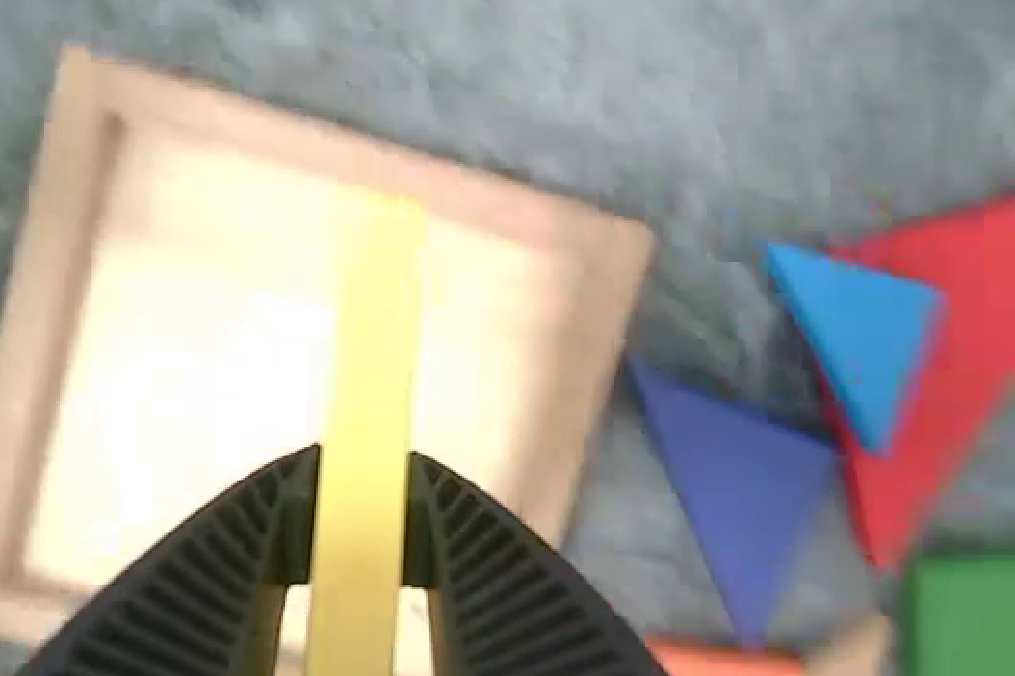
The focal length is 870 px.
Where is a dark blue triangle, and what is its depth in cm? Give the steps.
Pixel: (736, 472)
Edges: (683, 511), (830, 447)
Apparent size = √((830 - 683)² + (511 - 447)²) = 160 px
True size ≈ 3.3 cm
Depth = focal length · true size / apparent size = 870 · 3.3 / 160 = 17.9 cm
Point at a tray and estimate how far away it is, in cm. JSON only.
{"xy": [43, 291], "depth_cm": 17.8}
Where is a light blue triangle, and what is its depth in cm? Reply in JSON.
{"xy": [858, 336], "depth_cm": 17.2}
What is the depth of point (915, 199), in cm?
18.3
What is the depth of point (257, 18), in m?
0.180
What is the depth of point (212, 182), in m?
0.181
